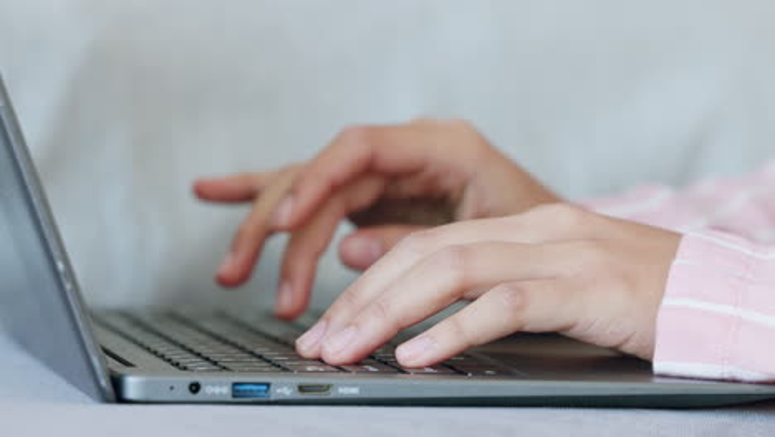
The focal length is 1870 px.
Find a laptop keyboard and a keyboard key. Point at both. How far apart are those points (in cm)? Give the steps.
Laptop keyboard: pixel (260, 350), depth: about 64.2 cm
Keyboard key: pixel (481, 369), depth: about 60.3 cm
Difference in the image plane: about 7.4 cm
Depth difference = 64.2 - 60.3 = 3.9 cm
Total distance = sqrt(difference in the image plane^2 + depth difference^2) = sqrt(7.4^2 + 3.9^2) = 8.4 cm
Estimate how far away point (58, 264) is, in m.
0.549
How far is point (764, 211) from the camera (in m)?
0.935
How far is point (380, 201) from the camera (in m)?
0.865
